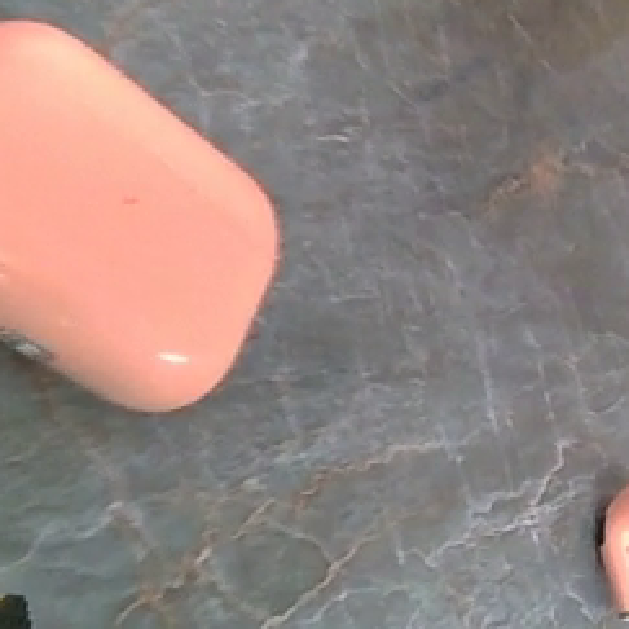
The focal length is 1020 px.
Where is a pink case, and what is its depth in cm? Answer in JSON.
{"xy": [71, 218], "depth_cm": 14.3}
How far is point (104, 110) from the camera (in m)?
0.152
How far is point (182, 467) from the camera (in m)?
0.169
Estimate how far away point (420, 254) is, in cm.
22.6
